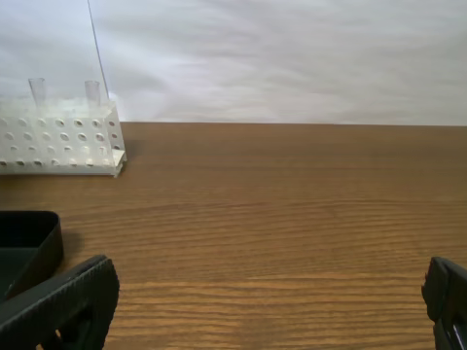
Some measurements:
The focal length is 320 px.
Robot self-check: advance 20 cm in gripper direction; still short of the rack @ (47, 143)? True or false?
true

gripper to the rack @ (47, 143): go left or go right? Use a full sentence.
The lateral correction needed for the rack @ (47, 143) is to the left.

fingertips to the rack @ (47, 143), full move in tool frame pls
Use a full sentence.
The gripper should go 29.9 cm left, 8.3 cm down and 30.9 cm forward.

